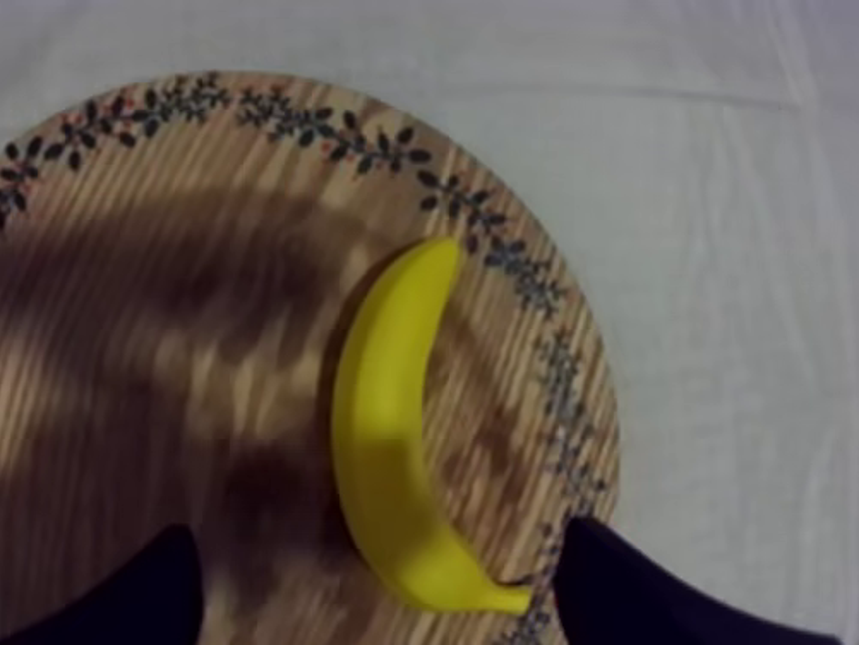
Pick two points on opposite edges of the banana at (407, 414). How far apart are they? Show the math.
Actual size ≈ 14.1 cm
Opposite edges: (379, 279), (448, 609)
Apparent size = √((448 − 379)² + (609 − 279)²) = 337 px
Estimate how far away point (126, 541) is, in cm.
26.5
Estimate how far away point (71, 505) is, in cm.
26.3
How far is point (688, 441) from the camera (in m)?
0.30
